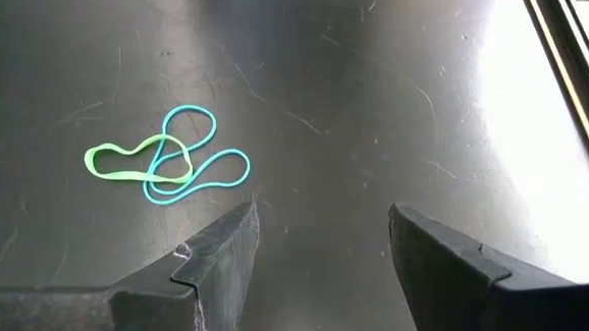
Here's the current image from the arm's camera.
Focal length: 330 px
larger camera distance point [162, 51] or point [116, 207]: Point [162, 51].
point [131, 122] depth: 9.6 in.
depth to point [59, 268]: 8.4 in.
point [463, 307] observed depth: 2.6 in.
